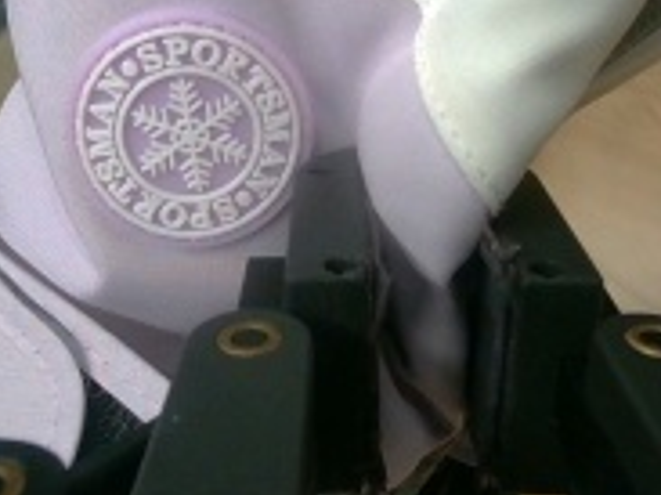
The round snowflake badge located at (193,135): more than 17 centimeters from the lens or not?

no

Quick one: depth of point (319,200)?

3 inches

